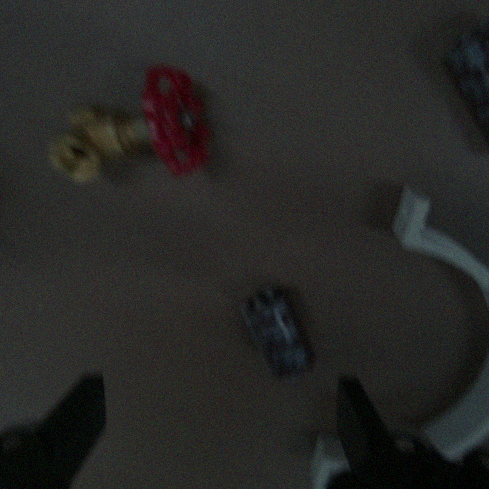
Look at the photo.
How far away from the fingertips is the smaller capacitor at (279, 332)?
0.067 m away.

